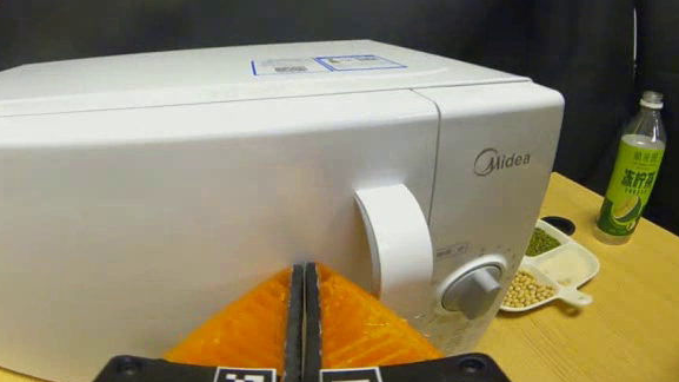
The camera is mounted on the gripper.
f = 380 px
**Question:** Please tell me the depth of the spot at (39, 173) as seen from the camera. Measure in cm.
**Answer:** 9.6 centimetres

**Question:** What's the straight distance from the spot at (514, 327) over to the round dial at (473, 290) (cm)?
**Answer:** 17.6 centimetres

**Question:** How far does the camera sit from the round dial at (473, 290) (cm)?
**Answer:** 16.9 centimetres

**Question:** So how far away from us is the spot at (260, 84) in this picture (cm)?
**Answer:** 14.2 centimetres

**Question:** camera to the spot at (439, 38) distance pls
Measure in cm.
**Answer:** 49.7 centimetres

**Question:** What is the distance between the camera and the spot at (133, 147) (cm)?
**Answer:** 10.0 centimetres

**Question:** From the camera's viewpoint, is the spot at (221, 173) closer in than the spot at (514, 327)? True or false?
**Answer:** True

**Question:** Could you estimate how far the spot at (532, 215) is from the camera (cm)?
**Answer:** 16.7 centimetres

